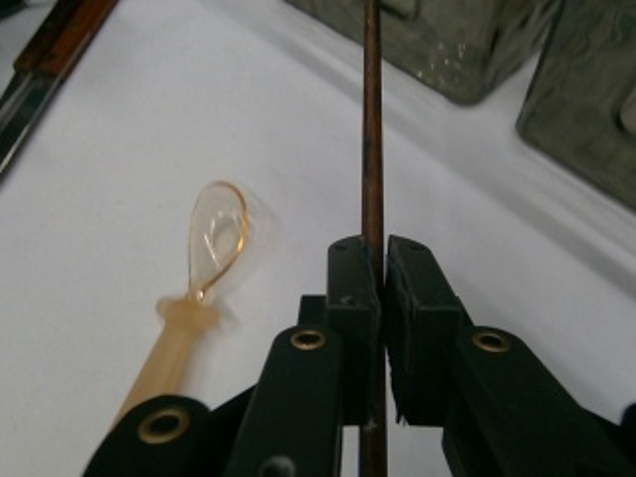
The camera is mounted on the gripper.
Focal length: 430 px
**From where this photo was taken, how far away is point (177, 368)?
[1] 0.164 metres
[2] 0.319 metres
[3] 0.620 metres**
[1] 0.164 metres

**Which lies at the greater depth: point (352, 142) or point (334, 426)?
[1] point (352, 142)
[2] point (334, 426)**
[1] point (352, 142)

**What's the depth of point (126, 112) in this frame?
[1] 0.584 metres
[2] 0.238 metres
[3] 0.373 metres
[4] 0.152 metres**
[2] 0.238 metres

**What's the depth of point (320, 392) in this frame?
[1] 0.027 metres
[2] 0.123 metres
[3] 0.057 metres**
[3] 0.057 metres

